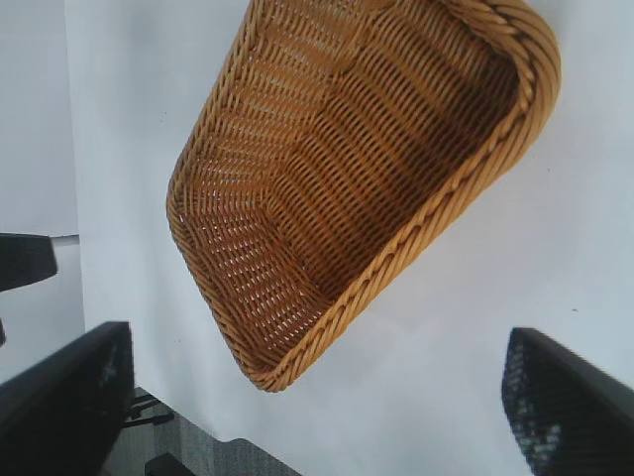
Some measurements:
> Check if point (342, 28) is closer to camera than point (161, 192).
yes
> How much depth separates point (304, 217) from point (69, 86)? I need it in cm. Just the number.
28.9
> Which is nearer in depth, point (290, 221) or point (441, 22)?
point (441, 22)
